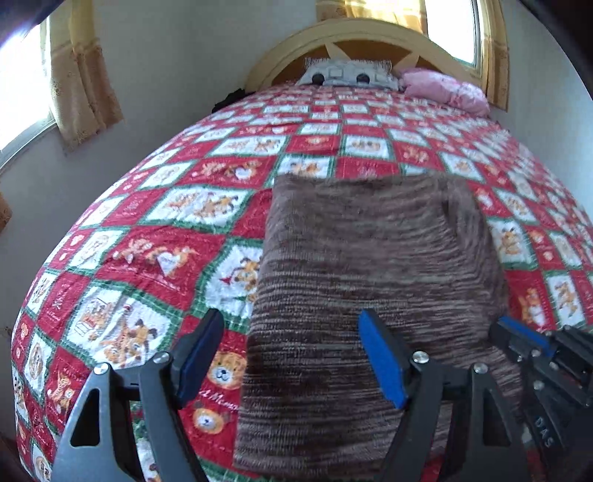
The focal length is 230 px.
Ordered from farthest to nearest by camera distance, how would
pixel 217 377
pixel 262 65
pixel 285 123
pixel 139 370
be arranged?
pixel 262 65, pixel 285 123, pixel 217 377, pixel 139 370

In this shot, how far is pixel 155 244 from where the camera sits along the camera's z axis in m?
0.219

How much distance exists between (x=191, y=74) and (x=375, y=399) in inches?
84.81

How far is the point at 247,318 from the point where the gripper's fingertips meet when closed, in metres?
0.042

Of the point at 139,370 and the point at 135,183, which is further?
the point at 135,183

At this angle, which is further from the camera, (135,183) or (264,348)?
(135,183)

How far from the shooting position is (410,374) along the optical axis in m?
0.063

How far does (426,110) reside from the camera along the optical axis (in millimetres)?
637

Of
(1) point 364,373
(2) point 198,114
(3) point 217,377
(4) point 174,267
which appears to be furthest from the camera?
(2) point 198,114

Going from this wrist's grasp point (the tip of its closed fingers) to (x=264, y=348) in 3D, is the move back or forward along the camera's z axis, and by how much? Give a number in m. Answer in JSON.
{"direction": "back", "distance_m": 0.021}

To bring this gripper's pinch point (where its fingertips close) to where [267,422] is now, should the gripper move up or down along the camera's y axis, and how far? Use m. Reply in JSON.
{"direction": "down", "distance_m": 0.050}

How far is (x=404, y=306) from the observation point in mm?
127

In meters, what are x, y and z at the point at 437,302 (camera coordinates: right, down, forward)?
(0.097, 0.033, 0.124)

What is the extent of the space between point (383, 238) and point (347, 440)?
142mm

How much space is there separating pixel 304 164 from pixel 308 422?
0.309m

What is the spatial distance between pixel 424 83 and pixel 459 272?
1.341 metres

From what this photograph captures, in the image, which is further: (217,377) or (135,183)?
(135,183)

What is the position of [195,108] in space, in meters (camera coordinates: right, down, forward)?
(-0.789, -1.198, 1.491)

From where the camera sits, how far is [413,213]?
0.580 ft

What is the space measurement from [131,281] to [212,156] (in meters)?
0.282

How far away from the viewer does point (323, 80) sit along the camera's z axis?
1.044 metres

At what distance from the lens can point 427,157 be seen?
31.6 cm

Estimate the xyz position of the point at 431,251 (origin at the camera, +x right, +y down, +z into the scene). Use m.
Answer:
(0.108, -0.001, 0.149)

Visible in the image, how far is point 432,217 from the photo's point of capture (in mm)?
169

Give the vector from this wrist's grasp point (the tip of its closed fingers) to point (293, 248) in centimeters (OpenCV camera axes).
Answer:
(0.3, -3.7, 1.8)

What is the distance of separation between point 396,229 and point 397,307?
71 millimetres

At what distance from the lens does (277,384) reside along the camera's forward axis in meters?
0.100
